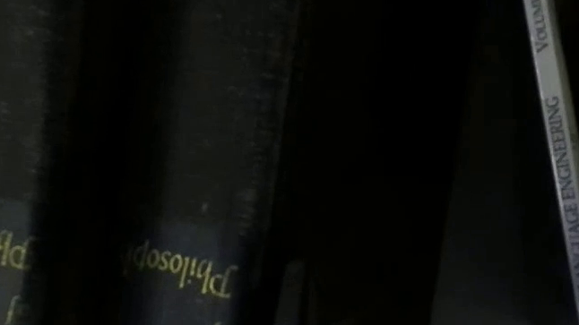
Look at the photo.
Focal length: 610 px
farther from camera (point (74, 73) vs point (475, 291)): point (475, 291)
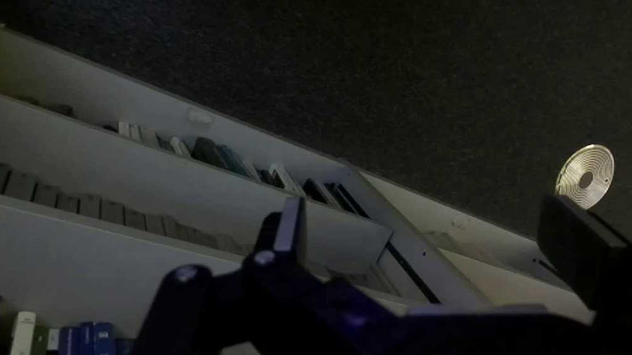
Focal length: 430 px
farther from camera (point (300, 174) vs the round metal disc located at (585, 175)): the round metal disc located at (585, 175)
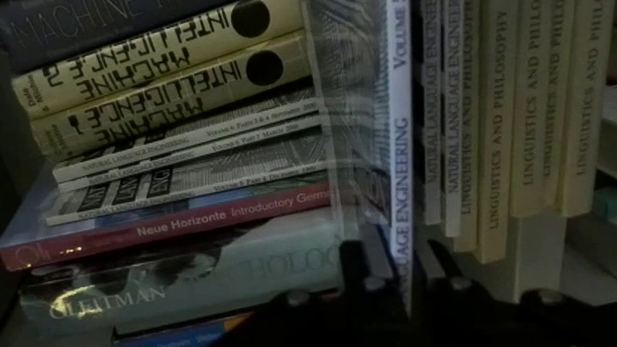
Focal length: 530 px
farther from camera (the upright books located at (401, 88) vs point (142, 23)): point (142, 23)
